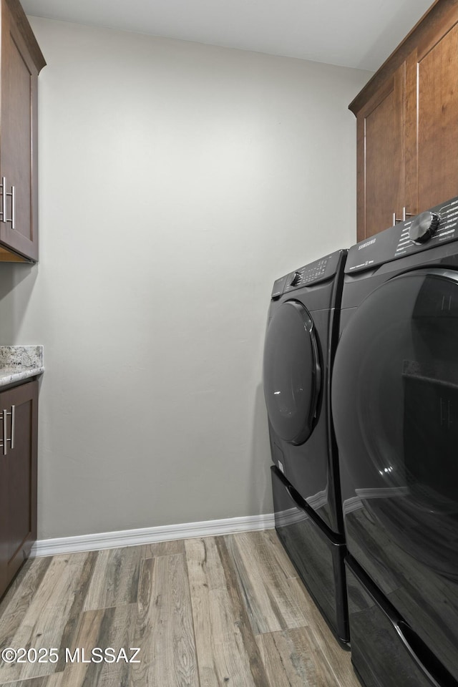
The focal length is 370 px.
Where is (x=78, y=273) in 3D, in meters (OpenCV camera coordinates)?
(-0.71, -0.33, 1.74)

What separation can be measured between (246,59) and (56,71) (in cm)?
92

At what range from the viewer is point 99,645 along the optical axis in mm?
1172

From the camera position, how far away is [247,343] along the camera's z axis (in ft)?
6.30

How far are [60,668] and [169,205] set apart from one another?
1802mm

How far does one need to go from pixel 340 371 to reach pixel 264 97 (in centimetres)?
166

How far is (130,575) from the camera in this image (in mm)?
1533

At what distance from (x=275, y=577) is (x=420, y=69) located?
6.93 ft

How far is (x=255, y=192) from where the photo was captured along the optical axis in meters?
1.91

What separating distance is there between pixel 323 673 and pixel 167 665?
0.45 meters

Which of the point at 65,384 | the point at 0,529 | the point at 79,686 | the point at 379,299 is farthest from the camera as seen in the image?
the point at 65,384

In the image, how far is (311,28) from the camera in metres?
1.74

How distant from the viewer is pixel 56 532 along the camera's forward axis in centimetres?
172

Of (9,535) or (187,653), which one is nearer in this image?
(187,653)

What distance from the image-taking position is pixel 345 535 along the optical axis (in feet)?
3.66

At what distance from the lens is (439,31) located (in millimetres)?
1358

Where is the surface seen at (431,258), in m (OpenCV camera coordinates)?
(0.40, -0.17, 0.73)

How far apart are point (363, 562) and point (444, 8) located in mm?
1862

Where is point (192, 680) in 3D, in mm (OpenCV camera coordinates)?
(-102, 952, 1047)

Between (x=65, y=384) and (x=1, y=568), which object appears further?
(x=65, y=384)

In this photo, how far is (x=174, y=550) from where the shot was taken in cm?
171

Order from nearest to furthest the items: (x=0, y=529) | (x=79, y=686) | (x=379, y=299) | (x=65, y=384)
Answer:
1. (x=379, y=299)
2. (x=79, y=686)
3. (x=0, y=529)
4. (x=65, y=384)

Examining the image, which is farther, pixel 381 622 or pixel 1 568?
pixel 1 568
